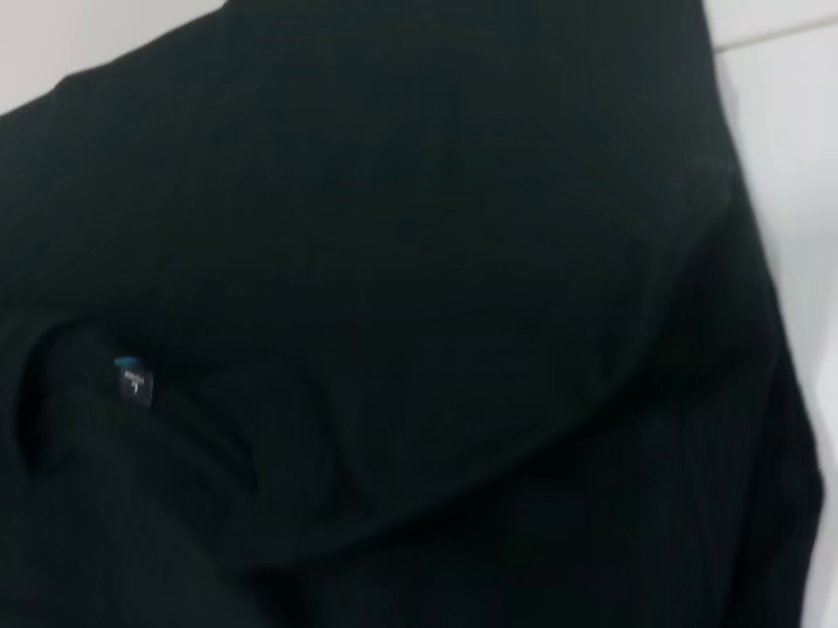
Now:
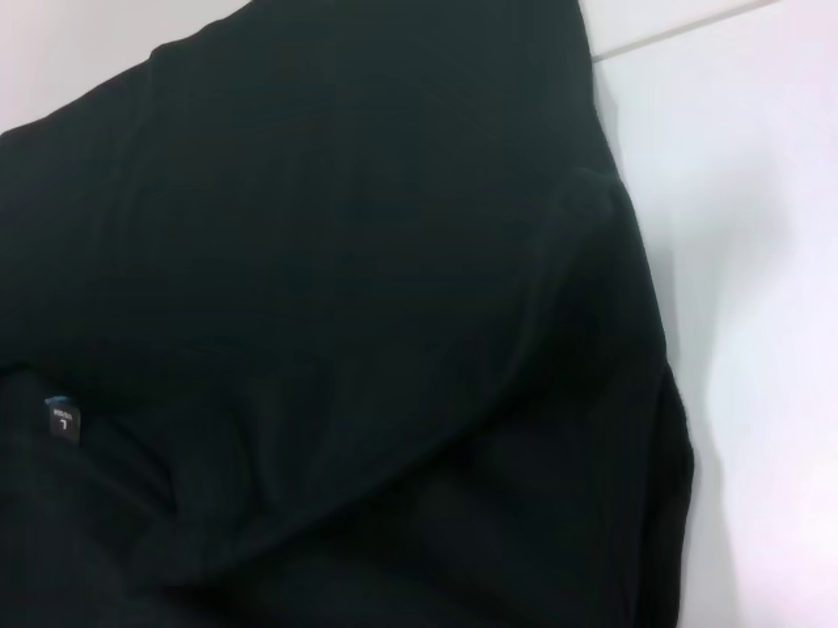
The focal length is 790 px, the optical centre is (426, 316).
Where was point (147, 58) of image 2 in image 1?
[217, 9]
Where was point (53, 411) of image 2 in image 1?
[123, 373]
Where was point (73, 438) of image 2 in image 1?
[145, 402]
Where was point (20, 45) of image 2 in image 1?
out of view
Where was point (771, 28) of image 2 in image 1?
out of view
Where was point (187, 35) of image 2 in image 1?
out of view
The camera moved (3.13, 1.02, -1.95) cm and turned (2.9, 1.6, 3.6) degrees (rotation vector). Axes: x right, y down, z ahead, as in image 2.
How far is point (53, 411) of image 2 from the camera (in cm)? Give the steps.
In image 1: (123, 373)
Lens distortion: small
Corrected for the turn = (123, 373) rotated by (-2.9, -1.6, -3.6) degrees = (101, 434)
Shift in x = 101 - 53 = 48 px
Pixels from centre = 101 - 426 = -325 px
Depth = (focal length × move right - pixels from centre × move ahead) / shift = (790 × 3.13 - (-325) × (-1.95)) / 48 = (2472.7 - 633.75) / 48 = 1838.95 / 48 = 38.3 cm
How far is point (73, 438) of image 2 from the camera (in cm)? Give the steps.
In image 1: (145, 402)
Lens distortion: small
Corrected for the turn = (145, 402) rotated by (-2.9, -1.6, -3.6) degrees = (125, 462)
Shift in x = 125 - 73 = 52 px
Pixels from centre = 125 - 426 = -301 px
Depth = (focal length × move right - pixels from centre × move ahead) / shift = (790 × 3.13 - (-301) × (-1.95)) / 52 = (2472.7 - 586.95) / 52 = 1885.75 / 52 = 36.3 cm
